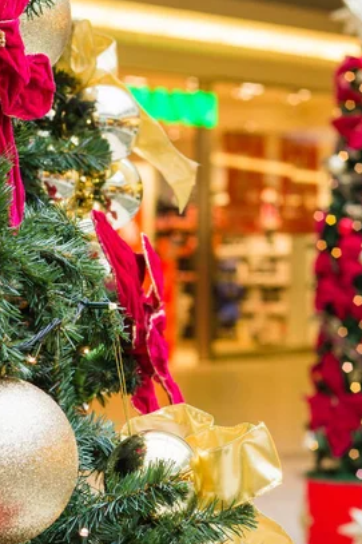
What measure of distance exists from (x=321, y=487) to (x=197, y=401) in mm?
4327

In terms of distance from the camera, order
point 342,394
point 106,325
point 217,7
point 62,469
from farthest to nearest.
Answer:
point 217,7 → point 342,394 → point 106,325 → point 62,469

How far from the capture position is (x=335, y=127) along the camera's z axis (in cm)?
454

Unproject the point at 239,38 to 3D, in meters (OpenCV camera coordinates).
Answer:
(0.50, -1.99, 9.11)

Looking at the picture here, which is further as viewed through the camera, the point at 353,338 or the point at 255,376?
the point at 255,376

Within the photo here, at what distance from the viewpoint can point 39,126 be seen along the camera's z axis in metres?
1.42

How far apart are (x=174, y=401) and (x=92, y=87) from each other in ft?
1.44

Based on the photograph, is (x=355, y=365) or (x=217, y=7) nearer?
(x=355, y=365)

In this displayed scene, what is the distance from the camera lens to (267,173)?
1092 cm

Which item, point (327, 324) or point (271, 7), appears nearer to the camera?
point (327, 324)

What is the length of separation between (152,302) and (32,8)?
36cm

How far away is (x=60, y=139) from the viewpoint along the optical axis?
1.35 metres

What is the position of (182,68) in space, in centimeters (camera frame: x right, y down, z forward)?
(1, -169, 890)

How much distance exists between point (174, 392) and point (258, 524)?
10.8 inches

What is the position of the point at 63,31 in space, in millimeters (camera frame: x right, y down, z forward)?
(-136, -277, 1228)

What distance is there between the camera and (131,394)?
1.30 meters

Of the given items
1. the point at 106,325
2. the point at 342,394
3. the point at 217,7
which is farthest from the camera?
the point at 217,7

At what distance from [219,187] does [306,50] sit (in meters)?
1.59

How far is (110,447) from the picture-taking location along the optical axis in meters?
1.19

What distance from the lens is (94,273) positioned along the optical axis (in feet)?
3.32

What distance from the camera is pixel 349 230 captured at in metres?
4.43

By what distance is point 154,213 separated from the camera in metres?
10.1

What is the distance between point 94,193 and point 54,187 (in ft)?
0.43
